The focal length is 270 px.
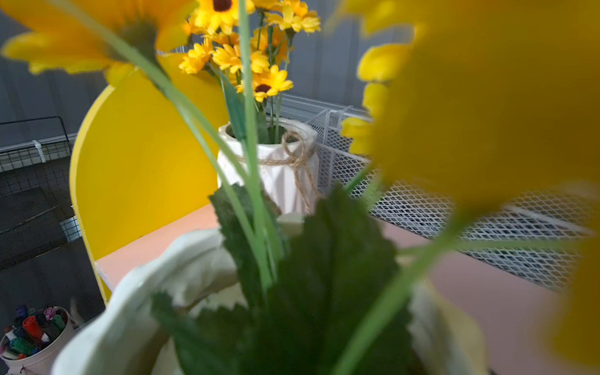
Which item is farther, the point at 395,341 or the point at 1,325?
the point at 1,325

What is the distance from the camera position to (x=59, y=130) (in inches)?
17.77

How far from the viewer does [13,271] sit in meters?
0.482

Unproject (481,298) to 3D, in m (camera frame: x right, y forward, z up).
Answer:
(0.125, 0.202, -0.071)

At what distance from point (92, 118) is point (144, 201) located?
0.231ft

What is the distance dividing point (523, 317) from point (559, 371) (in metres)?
0.033

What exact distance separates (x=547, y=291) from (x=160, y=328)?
258 millimetres

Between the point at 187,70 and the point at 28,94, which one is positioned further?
the point at 28,94

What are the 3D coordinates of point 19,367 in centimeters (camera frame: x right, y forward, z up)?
(-45.6, 42.4, -27.4)

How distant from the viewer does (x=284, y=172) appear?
8.29 inches

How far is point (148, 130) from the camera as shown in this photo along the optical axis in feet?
0.664

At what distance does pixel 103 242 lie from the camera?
0.653 feet

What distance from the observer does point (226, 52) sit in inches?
6.92

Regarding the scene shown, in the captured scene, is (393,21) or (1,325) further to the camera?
(1,325)

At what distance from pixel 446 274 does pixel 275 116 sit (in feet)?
0.569

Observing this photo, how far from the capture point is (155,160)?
21.5 cm

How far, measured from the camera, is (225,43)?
0.584ft
